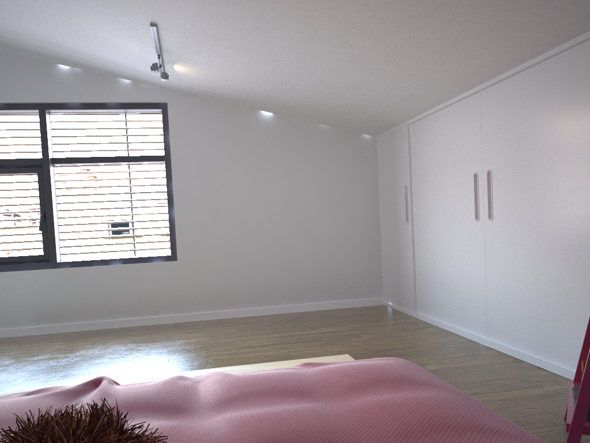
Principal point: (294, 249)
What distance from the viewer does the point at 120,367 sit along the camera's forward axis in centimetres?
343

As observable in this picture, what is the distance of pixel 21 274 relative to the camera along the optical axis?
15.4 ft

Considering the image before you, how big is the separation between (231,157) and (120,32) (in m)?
1.67

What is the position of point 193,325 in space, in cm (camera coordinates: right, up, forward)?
(-95, -71, 478)

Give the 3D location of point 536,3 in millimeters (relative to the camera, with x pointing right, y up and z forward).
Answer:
(1087, 1110, 2300)

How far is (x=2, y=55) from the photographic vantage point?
4.58 m

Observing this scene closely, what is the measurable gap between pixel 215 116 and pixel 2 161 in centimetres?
200

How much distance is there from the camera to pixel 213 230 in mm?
5015

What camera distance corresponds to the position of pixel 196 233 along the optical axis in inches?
196

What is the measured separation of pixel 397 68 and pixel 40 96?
3.28m

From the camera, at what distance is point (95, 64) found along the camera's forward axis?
4489mm

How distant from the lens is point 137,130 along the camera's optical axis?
500 cm

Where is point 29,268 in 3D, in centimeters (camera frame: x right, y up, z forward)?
(-247, -18, 474)

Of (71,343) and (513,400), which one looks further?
(71,343)

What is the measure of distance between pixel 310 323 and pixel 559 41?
290 centimetres

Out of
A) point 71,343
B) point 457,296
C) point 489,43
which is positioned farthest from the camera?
point 71,343

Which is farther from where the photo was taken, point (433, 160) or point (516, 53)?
point (433, 160)

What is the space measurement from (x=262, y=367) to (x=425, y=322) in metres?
1.75

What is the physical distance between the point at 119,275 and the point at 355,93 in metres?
2.74

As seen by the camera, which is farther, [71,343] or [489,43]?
[71,343]

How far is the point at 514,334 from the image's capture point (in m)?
3.24

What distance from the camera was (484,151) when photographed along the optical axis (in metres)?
3.44

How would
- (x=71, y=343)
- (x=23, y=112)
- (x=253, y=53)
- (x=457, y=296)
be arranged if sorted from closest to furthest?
(x=253, y=53) < (x=457, y=296) < (x=71, y=343) < (x=23, y=112)
